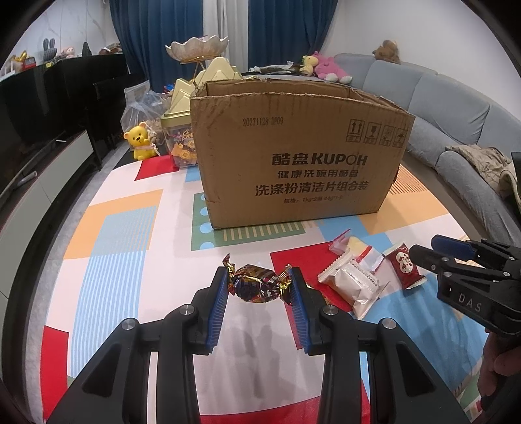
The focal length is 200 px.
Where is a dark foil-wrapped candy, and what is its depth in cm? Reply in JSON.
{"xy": [256, 284], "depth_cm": 10.5}
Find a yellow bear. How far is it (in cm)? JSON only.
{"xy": [136, 137], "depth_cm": 34.9}
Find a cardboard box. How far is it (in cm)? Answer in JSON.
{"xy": [285, 150], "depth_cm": 16.9}
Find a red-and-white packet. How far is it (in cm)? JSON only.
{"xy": [407, 273], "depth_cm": 16.8}
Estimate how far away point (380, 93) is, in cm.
132.6
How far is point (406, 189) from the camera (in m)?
0.303
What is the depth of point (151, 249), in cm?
21.6
